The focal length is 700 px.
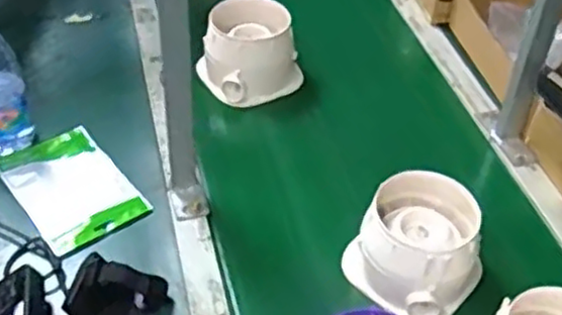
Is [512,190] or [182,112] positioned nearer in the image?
[182,112]

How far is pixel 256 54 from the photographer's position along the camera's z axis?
3.086 ft

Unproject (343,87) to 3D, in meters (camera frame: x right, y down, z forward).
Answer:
(0.095, -0.107, 1.059)

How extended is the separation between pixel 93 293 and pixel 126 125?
0.923 ft

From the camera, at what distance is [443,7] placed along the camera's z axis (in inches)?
43.01

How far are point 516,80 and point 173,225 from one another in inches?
17.94

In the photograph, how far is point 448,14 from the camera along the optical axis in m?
1.097

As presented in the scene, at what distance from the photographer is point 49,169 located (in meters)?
0.851

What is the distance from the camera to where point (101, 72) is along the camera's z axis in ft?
3.304

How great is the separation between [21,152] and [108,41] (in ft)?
0.840

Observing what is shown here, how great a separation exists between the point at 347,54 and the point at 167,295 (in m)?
0.519

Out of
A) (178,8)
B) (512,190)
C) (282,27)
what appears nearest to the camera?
(178,8)

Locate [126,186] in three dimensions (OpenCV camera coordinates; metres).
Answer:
(-0.181, 0.033, 0.834)

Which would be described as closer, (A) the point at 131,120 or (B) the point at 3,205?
(B) the point at 3,205

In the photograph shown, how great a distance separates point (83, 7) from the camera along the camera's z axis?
1137mm

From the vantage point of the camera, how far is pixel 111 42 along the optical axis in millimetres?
1043

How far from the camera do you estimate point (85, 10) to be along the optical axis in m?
1.122

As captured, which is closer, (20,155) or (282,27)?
(20,155)

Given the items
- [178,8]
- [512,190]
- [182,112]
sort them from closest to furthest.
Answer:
[178,8]
[182,112]
[512,190]

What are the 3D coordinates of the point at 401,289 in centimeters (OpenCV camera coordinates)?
(12.8, 13.9, 74.2)

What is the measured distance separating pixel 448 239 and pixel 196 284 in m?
0.270

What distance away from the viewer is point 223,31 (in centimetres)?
97.5

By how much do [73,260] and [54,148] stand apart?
0.544 ft
